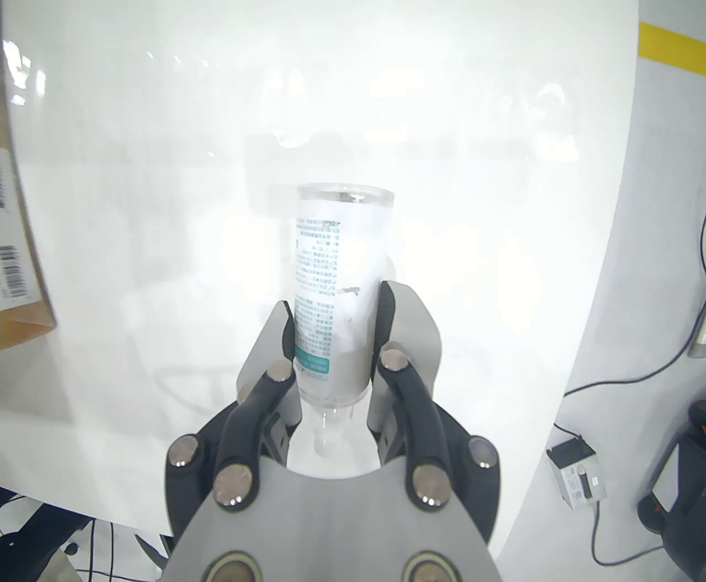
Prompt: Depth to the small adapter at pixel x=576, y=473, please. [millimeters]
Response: 734 mm

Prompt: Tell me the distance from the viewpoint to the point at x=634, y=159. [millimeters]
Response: 650 mm

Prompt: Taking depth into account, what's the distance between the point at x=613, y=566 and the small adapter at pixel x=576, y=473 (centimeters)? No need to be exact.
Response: 70 cm

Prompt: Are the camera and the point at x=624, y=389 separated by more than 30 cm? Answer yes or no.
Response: yes

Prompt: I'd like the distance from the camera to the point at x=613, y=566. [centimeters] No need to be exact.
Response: 91 cm

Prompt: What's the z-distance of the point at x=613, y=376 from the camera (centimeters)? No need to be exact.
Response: 75 cm

